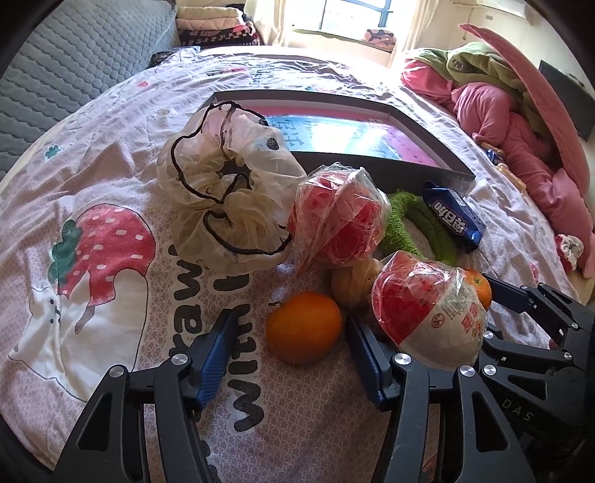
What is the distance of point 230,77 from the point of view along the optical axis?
396 millimetres

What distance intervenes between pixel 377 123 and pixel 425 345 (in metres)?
0.344

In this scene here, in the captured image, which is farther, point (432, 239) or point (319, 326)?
point (432, 239)

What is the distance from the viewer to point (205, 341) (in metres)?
0.086

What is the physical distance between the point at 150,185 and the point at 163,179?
0.069 meters

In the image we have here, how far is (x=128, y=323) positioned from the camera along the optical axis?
9.9 centimetres

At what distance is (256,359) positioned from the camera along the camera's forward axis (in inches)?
4.11

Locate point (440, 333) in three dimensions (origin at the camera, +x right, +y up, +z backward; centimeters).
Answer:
(6.2, -3.3, -7.8)

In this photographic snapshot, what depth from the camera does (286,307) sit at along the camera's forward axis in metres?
0.104

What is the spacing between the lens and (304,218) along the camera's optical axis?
0.321 ft

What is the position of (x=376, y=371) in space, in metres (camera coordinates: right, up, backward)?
(0.029, -0.041, -0.070)

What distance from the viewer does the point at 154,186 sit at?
6.36 inches

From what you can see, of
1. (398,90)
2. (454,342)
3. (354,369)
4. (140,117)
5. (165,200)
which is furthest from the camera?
(398,90)

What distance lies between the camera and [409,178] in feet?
0.591

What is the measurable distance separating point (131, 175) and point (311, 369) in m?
0.243

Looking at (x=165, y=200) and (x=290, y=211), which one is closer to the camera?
(x=290, y=211)

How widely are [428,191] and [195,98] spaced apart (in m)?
0.382

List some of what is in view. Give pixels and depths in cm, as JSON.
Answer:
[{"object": "wrapped egg toy", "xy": [427, 313], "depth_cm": 8.3}, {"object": "orange", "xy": [302, 326], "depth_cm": 9.7}]
